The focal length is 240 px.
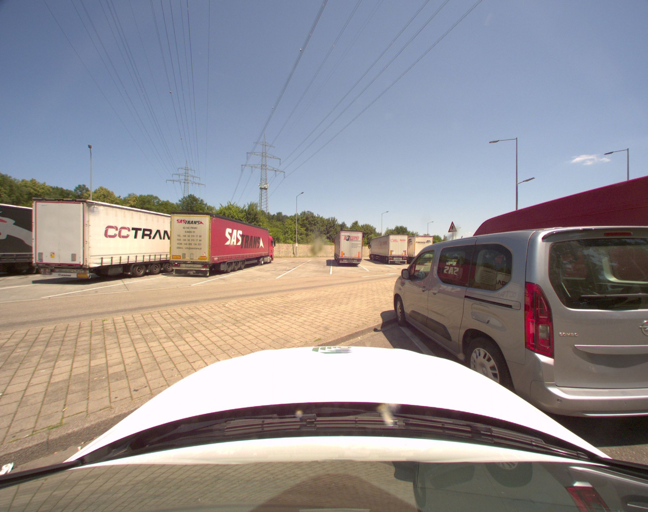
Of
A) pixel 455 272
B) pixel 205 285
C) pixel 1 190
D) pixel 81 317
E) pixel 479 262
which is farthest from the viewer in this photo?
pixel 1 190

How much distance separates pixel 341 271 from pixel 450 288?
59.5 feet

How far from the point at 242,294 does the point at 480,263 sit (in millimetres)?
8202

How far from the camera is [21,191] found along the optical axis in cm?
7267

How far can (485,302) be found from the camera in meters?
2.46

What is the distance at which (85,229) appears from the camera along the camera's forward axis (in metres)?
11.4

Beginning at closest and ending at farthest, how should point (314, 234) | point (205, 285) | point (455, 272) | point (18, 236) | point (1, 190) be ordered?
point (455, 272)
point (205, 285)
point (18, 236)
point (314, 234)
point (1, 190)

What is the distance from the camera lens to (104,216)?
40.1 ft

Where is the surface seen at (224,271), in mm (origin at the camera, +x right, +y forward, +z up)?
(-7465, 17408, -1206)

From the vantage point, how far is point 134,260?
46.6 ft

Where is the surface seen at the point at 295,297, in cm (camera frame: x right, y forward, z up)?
(-106, 788, -137)

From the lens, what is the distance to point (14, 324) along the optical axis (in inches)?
209

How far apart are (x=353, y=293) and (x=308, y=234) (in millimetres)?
47864

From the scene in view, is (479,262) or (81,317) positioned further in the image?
(81,317)

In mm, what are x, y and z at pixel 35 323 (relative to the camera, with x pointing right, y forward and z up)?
(-6412, 5310, -1493)

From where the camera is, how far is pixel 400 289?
203 inches

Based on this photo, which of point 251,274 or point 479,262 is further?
point 251,274

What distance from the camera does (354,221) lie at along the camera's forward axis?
2750 inches

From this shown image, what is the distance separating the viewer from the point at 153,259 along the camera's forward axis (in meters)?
15.7

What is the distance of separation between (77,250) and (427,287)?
1546 centimetres

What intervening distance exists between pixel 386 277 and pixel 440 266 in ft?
39.2

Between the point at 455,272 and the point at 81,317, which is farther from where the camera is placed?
the point at 81,317

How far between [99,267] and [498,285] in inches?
675
